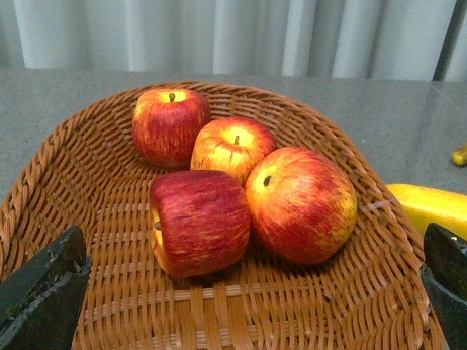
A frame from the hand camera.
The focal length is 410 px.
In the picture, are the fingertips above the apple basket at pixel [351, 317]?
Yes.

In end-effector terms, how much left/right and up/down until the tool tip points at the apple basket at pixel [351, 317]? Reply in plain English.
Lining up the fingers on the apple basket at pixel [351, 317] means moving them 6.9cm to the right and 12.5cm down.

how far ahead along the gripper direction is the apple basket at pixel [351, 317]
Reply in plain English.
In the gripper's forward direction, the gap from the tips to the apple basket at pixel [351, 317] measures 6.8cm.

